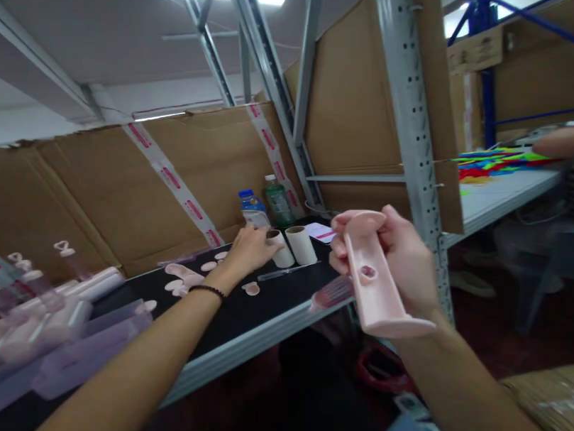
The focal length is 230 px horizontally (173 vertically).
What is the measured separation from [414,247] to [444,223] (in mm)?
377

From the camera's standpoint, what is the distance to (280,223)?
2.390 feet

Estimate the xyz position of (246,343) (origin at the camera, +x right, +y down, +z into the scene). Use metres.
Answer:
(-0.059, 0.236, 0.336)

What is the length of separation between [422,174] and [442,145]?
0.072 m

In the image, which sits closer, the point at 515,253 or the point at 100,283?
the point at 100,283

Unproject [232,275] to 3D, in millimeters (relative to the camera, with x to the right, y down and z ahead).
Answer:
(-80, 113, 333)

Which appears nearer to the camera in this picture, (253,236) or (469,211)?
(253,236)

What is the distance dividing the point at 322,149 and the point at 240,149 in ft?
0.810

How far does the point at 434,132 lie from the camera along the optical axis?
43.0cm

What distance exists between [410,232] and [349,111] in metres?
0.486

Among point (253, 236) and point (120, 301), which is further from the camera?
point (120, 301)

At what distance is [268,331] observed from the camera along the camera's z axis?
35.1 centimetres

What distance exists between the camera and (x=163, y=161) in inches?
23.01

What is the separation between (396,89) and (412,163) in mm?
165

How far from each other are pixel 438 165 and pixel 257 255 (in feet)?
1.315

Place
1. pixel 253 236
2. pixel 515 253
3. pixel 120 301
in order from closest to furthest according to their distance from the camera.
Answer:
pixel 253 236 → pixel 120 301 → pixel 515 253

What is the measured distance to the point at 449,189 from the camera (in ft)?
1.538

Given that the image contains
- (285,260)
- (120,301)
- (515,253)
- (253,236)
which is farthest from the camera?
(515,253)

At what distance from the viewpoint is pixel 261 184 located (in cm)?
73.1

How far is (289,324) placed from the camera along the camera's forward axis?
368mm

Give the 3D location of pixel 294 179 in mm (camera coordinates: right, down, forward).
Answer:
(22, -164, 790)

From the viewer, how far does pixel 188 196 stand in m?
0.639

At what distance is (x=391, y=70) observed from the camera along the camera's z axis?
37.8 cm
